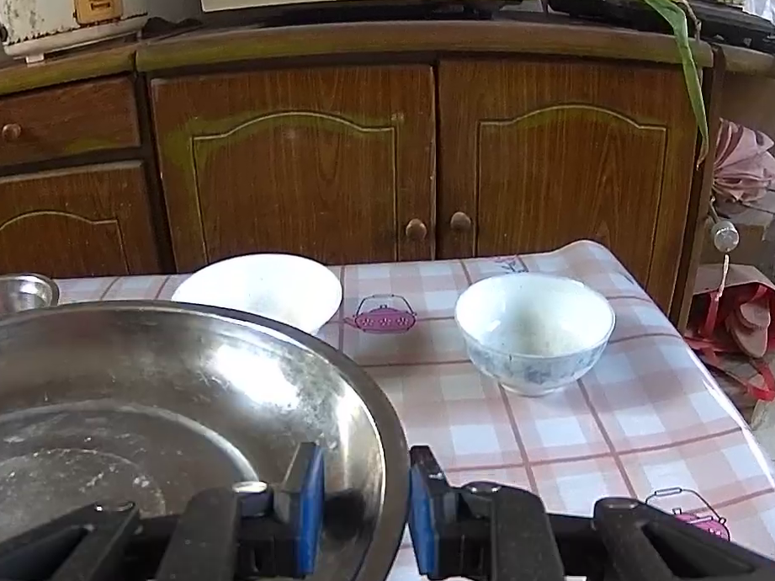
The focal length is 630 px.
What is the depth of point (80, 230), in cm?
86.3
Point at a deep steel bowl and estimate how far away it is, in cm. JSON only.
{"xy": [5, 295], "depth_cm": 59.5}
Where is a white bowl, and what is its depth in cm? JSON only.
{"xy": [533, 333], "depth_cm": 53.7}
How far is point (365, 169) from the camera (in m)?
0.802
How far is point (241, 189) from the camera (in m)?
0.821
